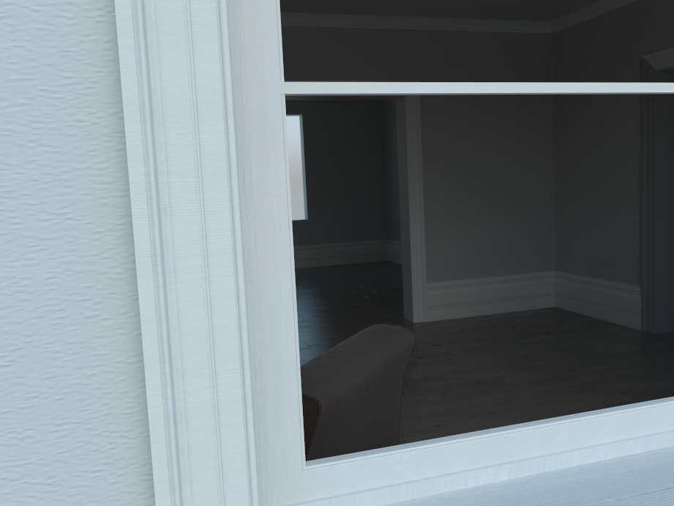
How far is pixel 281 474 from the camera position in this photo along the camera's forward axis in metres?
1.03

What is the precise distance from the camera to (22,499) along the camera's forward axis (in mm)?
797

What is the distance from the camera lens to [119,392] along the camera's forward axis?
82 centimetres

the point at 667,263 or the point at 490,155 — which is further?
the point at 490,155

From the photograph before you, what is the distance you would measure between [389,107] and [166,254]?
9.89 m

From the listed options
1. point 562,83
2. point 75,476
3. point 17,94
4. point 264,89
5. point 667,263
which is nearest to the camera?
point 17,94

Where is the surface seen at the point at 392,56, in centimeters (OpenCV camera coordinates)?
(49, -175, 576)

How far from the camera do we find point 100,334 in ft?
2.64

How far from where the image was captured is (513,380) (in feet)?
13.7

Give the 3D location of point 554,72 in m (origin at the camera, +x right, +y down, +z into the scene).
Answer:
(2.09, -1.73, 6.19)

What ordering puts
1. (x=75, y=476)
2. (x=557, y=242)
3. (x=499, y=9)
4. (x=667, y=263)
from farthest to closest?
1. (x=557, y=242)
2. (x=499, y=9)
3. (x=667, y=263)
4. (x=75, y=476)

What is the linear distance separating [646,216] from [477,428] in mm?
2749

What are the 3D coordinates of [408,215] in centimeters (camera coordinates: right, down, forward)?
(65, -35, 595)

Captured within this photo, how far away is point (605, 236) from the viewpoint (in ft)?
18.6

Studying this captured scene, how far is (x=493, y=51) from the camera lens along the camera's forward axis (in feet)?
19.8

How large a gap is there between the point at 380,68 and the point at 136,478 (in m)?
5.30

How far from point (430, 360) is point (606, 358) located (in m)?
1.23

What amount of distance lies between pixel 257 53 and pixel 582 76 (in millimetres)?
5525

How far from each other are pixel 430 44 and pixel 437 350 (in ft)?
9.06

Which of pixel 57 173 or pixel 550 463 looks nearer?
pixel 57 173

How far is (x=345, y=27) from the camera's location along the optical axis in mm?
5598

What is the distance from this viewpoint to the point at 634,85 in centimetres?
116

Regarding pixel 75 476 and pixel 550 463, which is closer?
pixel 75 476
